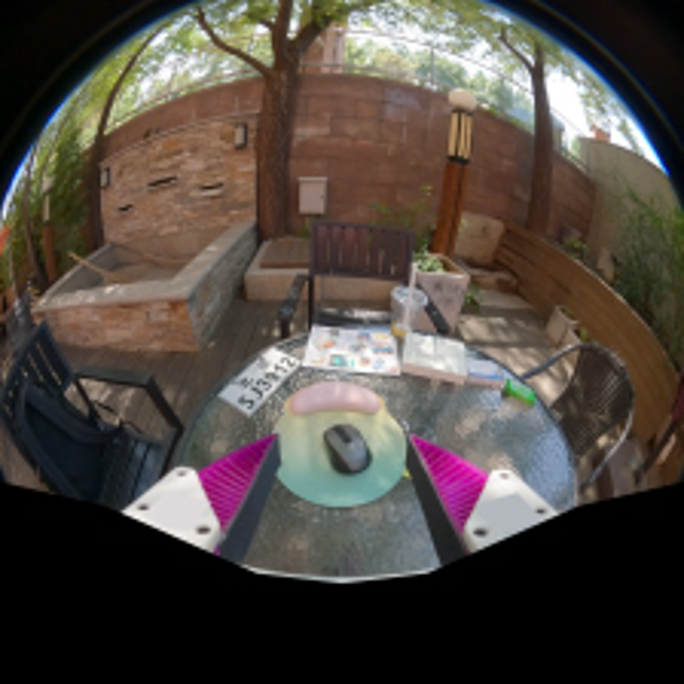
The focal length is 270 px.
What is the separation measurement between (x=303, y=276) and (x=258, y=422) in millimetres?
893

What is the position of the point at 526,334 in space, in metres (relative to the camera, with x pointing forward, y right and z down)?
(2.153, 1.798, -0.066)

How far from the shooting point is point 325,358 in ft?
1.939

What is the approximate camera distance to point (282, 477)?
14.26 inches

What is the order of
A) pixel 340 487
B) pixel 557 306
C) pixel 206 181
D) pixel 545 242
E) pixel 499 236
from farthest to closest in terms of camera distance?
pixel 499 236 → pixel 206 181 → pixel 545 242 → pixel 557 306 → pixel 340 487

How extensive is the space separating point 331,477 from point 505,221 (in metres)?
3.953

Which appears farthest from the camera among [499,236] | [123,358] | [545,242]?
[499,236]

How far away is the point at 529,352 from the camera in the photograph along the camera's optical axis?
191.8cm

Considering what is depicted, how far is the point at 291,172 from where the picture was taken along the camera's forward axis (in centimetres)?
273.4

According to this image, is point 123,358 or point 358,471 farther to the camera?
point 123,358

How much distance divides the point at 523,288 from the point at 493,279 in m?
0.473

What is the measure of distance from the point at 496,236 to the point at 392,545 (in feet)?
12.887

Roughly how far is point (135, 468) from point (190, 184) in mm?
3163

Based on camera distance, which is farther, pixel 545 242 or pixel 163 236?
pixel 163 236

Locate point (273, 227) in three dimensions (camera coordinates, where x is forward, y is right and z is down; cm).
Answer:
(281.1, -79.3, -130.6)

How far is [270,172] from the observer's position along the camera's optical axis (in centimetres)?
241.7

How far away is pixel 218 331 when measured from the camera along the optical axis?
1853mm

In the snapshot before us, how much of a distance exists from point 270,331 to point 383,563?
1770 millimetres

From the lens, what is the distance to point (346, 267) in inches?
48.65

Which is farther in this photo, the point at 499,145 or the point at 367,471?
the point at 499,145

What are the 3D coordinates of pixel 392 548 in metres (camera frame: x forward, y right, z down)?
(0.280, 0.069, 0.286)

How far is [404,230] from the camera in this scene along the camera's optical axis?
113.9cm

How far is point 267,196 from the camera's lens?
2594 millimetres
